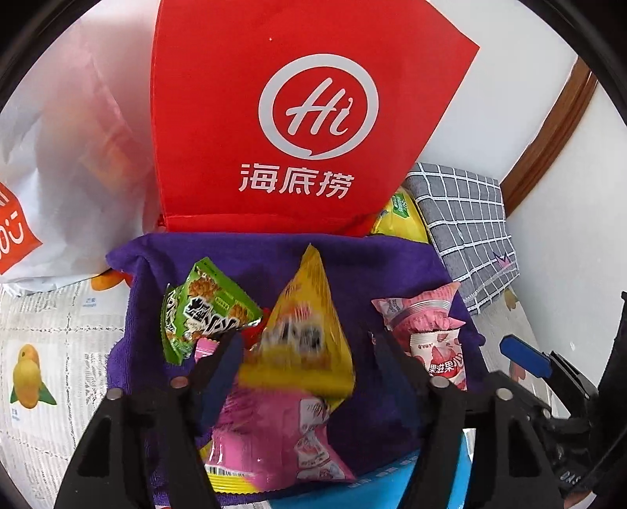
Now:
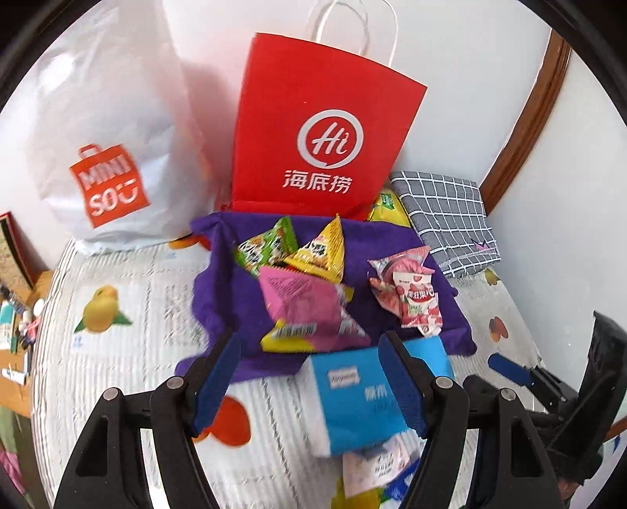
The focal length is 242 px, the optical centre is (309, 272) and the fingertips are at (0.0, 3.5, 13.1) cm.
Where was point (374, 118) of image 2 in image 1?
[396, 79]
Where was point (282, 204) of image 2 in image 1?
[240, 217]
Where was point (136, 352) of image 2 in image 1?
[66, 441]
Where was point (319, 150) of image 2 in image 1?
[299, 129]
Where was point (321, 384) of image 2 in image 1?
out of view
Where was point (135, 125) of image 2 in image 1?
out of view
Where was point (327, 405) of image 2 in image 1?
out of view
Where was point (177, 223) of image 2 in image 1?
[91, 256]
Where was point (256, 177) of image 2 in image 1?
[193, 178]
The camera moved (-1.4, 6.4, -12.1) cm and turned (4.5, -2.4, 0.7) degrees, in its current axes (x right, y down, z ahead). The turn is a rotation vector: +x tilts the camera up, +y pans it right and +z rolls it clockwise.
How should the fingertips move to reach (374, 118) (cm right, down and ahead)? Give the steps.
Same point in image 1: (396, 79)
Lens distortion: too large to triangulate
Depth by eye ~ 24.8 cm
Right of the camera ~ 8.0 cm
Down from the camera ~ -19.1 cm
Offset = (right, down, depth) - fingertips = (8.0, -19.1, 24.8) - (0.0, 3.5, 13.1) = (8.0, -22.6, 11.7) cm
Between the fingers? no
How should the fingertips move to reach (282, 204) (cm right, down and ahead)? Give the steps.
Same point in image 1: (240, 217)
Lens distortion: small
Corrected for the turn = (240, 217) rotated by (-4.5, 2.4, -0.7) degrees = (251, 238)
Parallax in y = 238 - 204 = 34 px
Pixels from centre = 238 - 272 = -34 px
Depth = (focal length * move down - pixels from centre * move ahead) / parallax = (242 * 6.4 - (-34) * (-12.1)) / 34 = (1548.8 - 411.4) / 34 = 1137.4 / 34 = 33.5 cm
Right of the camera ~ -3.9 cm
Down from the camera ~ -9.7 cm
Offset = (right, down, depth) - fingertips = (-3.9, -9.7, 33.5) - (0.0, 3.5, 13.1) = (-3.9, -13.2, 20.4) cm
Between the fingers? no
